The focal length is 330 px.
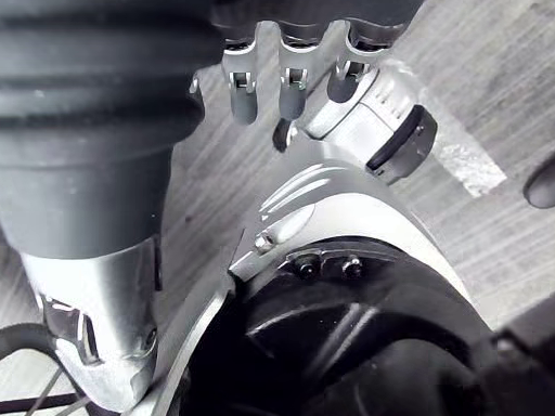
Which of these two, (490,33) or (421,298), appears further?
(490,33)

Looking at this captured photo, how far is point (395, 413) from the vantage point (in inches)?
2.77

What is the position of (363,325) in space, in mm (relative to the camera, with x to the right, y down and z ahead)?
(26, 36, 105)

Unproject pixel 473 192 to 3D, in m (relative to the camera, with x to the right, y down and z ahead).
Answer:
(0.333, -0.027, 0.601)

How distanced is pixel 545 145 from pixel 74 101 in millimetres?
669

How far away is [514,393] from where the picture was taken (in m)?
0.070

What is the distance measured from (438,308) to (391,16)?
90 millimetres

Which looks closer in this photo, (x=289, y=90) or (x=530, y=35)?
(x=289, y=90)

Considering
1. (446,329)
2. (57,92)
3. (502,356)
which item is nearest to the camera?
(57,92)

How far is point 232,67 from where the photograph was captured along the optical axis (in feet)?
0.491

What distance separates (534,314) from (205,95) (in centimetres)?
62.7

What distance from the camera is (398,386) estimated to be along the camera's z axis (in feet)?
0.245

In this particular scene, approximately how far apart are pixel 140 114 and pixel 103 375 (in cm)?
6.9

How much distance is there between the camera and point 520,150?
0.554 m

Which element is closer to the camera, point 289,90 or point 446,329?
point 446,329

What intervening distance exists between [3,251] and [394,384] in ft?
4.358

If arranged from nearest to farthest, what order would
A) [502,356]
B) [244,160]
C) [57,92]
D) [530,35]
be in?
1. [57,92]
2. [502,356]
3. [530,35]
4. [244,160]

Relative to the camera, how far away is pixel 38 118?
0.132ft

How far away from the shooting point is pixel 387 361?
82 mm

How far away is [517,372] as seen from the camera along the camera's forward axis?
7.2cm

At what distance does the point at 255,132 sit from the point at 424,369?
587 millimetres

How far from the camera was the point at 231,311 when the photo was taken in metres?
0.117

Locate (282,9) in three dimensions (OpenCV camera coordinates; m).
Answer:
(0.001, -0.050, 0.084)
